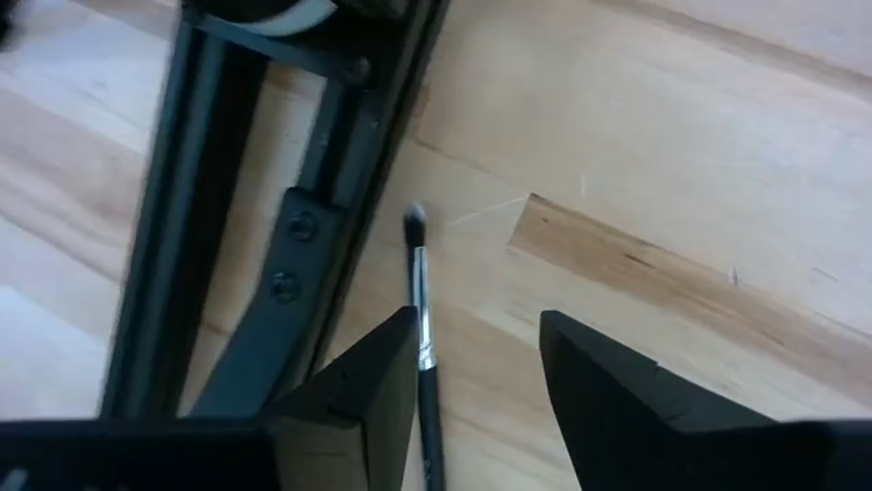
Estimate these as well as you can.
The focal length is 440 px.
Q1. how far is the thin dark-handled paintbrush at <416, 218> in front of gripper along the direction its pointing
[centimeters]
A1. 4.4

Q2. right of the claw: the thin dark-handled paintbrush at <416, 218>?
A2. no

